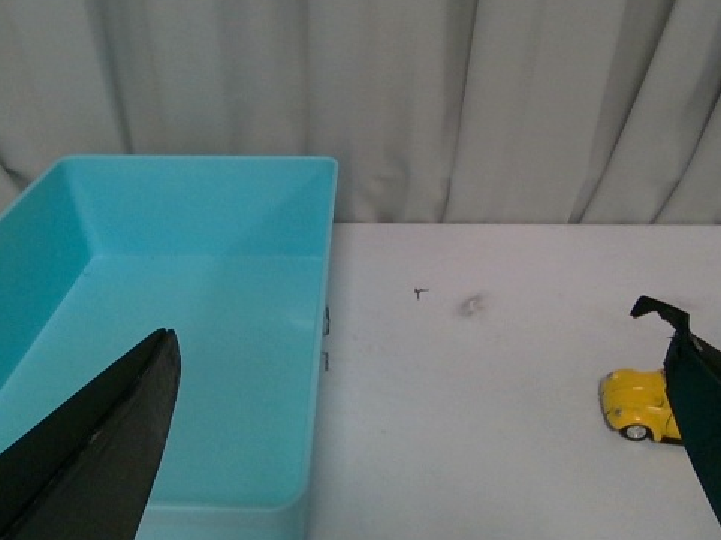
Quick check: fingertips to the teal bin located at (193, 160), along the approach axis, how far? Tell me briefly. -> Still 38.3 centimetres.
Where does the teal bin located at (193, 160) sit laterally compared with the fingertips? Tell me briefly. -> Approximately 14.7 centimetres to the left.
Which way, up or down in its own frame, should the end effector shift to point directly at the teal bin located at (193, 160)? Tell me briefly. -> The gripper should go down.
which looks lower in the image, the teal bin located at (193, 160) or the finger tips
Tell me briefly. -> In the image, the finger tips appear lower than the teal bin located at (193, 160).
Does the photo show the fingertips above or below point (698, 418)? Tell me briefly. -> In the photo, the fingertips are above point (698, 418).
